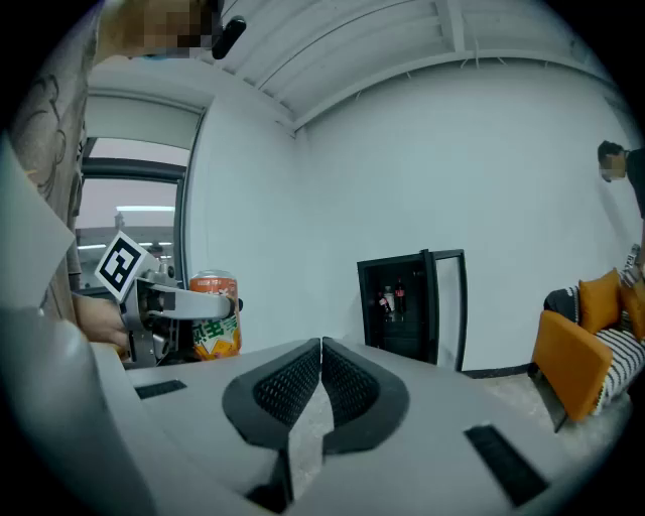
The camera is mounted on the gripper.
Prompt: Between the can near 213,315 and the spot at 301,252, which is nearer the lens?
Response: The can near 213,315

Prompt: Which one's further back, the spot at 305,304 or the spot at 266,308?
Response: The spot at 305,304

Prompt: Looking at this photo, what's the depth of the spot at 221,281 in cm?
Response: 15.7 cm

